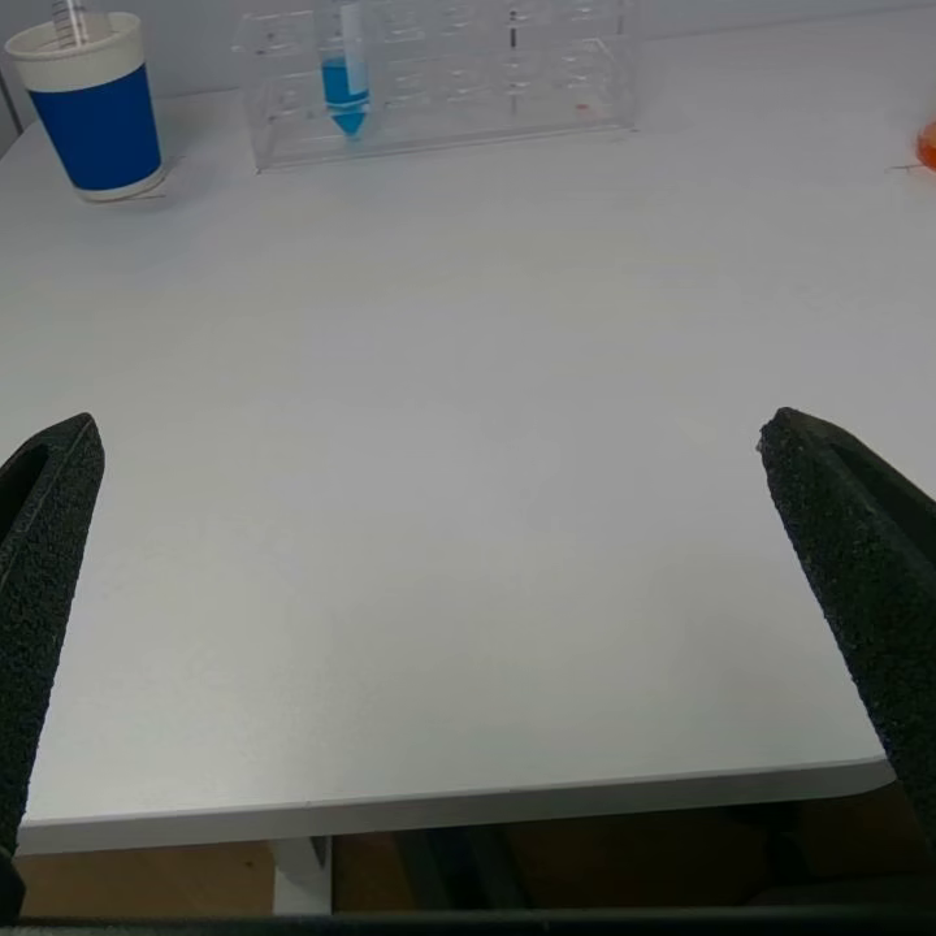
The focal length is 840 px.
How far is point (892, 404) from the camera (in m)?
0.30
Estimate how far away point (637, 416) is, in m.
0.31
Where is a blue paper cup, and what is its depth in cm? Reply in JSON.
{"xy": [87, 79], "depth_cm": 46.2}
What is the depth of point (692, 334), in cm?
34.8
